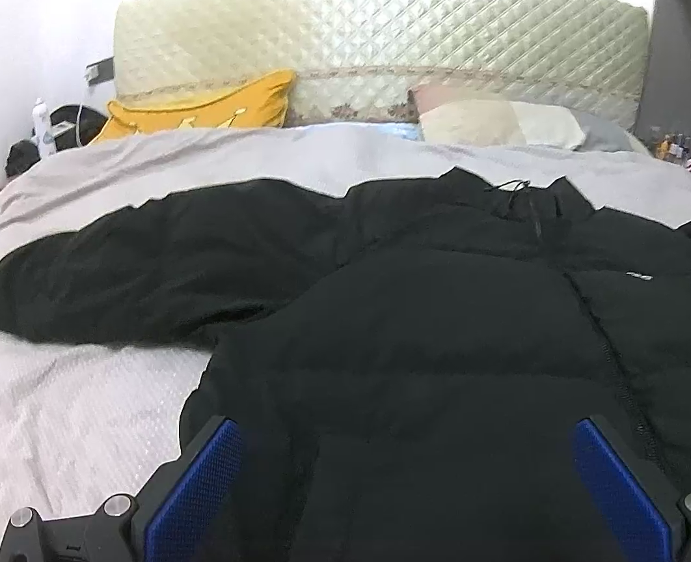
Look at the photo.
Is the pale pillow at 500,124 nearer the camera than the yellow pillow at 200,111, or is it the reverse? Answer: pale pillow
Between the black puffer jacket at 480,342 and the quilted cream headboard at 382,36, which is further from where the shot was taken? Answer: quilted cream headboard
Compute the depth of the point at 413,145 in camera coordinates. I need it in metres. Just the number. Answer: 0.740
Compute the depth of the point at 91,174 in camera coordinates. I need it in metres. Just the number. Answer: 0.749
Does the point at 613,241 lie beyond 0.6 metres of the camera? True or false? Answer: False.
whats closer to the camera the point at 114,261 or the point at 362,400 Answer: point at 362,400
